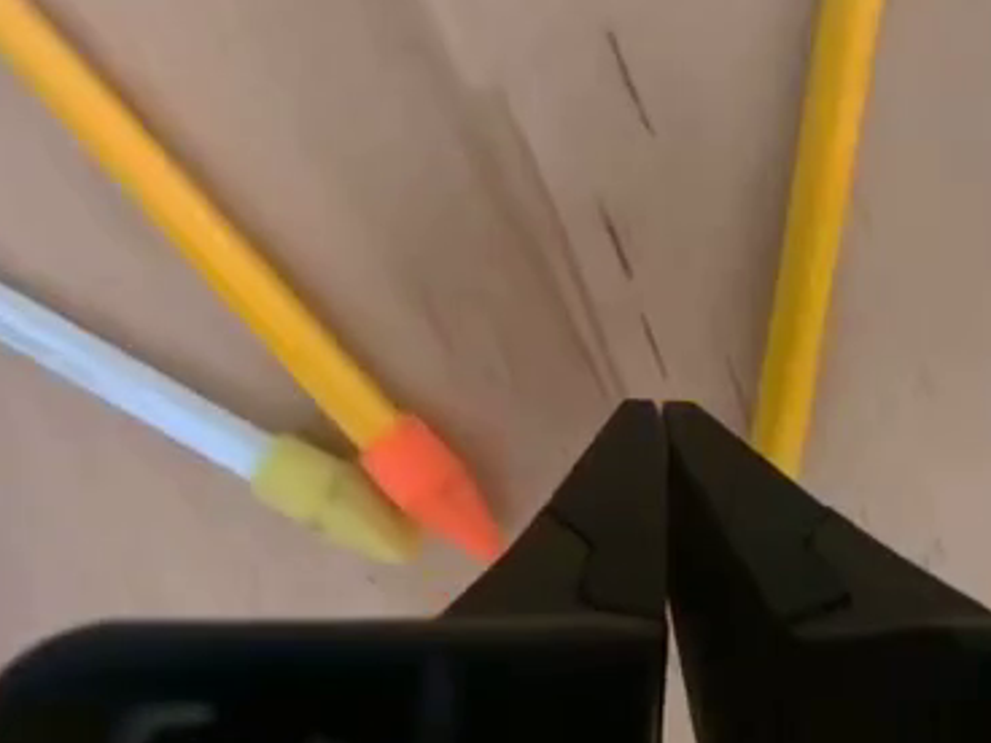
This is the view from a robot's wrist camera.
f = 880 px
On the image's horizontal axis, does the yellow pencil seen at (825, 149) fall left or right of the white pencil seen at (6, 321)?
right
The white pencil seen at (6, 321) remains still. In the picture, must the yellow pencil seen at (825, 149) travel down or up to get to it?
down
